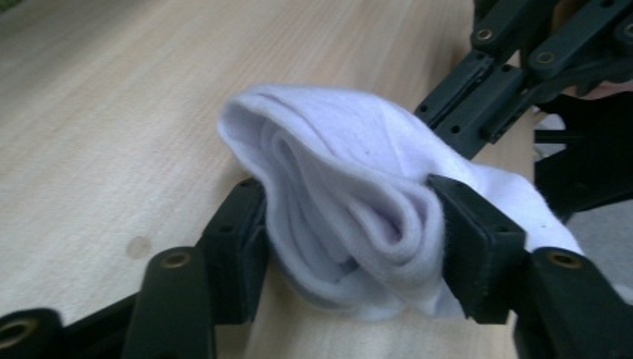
Question: Work out how far the spot at (x=379, y=123) is from the camera's viewpoint.
A. 18.6 centimetres B. 8.8 centimetres
Answer: B

Question: Could you estimate how far the spot at (x=354, y=305) is from the camera?
A. 6.7 centimetres B. 9.9 centimetres
Answer: B

Question: Please report the distance between the lens and the spot at (x=402, y=193).
A. 7.9 centimetres B. 15.0 centimetres
Answer: A

